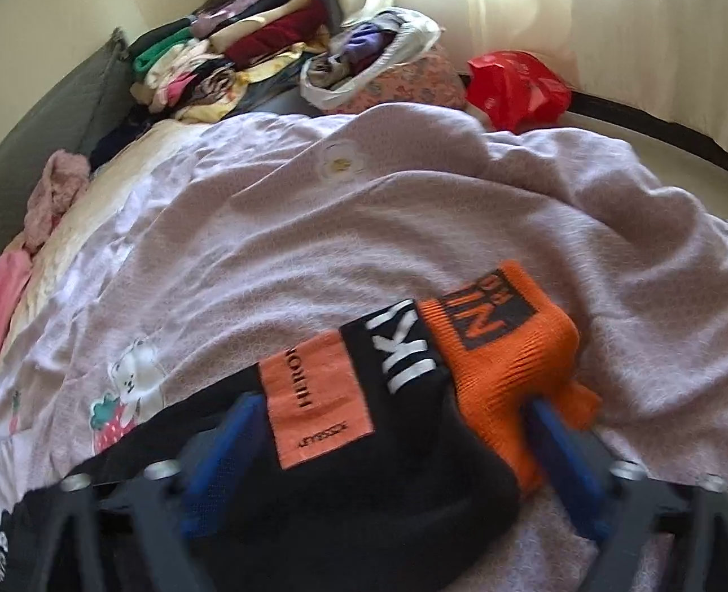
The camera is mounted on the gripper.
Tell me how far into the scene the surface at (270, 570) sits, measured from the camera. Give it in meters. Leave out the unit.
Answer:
0.090
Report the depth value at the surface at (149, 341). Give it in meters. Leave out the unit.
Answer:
0.192
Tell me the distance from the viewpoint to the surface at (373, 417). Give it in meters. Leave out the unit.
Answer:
0.113
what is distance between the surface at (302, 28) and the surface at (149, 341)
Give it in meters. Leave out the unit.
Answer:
1.555
